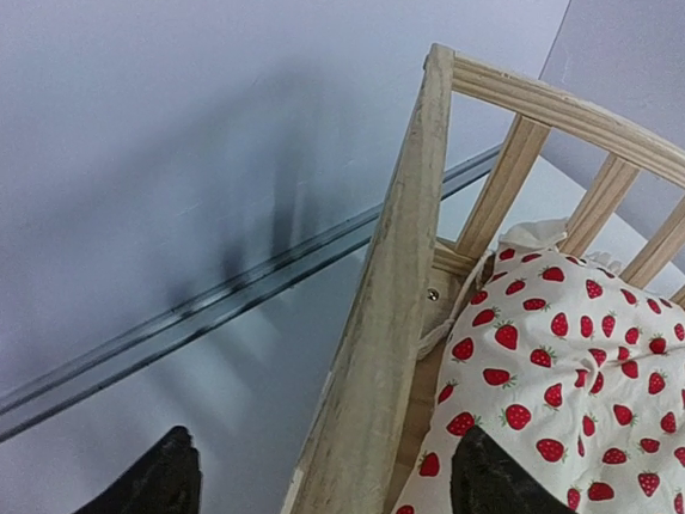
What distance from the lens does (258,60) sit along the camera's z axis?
301mm

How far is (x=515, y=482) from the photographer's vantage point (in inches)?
2.59

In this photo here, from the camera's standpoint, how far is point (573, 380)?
227mm

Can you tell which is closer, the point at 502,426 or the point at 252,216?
the point at 502,426

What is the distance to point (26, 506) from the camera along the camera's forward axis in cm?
24.5

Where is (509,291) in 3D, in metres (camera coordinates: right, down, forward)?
(0.124, 0.026, 0.286)

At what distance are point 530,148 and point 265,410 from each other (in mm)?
319

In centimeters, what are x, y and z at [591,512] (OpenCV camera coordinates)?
(15.3, 15.8, 18.6)

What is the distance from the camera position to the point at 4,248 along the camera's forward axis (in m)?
0.239

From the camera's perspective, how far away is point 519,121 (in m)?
0.255

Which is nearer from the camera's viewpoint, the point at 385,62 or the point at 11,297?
the point at 11,297

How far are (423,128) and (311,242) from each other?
37.1 centimetres

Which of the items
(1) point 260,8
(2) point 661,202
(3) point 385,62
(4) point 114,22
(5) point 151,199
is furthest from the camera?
(2) point 661,202

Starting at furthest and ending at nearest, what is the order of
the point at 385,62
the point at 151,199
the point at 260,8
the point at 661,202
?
the point at 661,202, the point at 385,62, the point at 151,199, the point at 260,8

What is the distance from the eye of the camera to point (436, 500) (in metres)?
0.189

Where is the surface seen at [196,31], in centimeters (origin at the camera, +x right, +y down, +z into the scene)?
(-10.3, -15.9, 24.6)

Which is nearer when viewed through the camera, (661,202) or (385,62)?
(385,62)

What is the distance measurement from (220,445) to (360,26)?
1.347 ft

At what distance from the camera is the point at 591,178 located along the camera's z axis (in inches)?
29.95

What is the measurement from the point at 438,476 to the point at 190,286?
1.089 feet

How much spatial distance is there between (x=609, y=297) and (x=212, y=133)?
34.8cm

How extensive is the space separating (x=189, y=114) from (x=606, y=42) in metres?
0.768

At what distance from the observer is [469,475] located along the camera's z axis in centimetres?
7.7
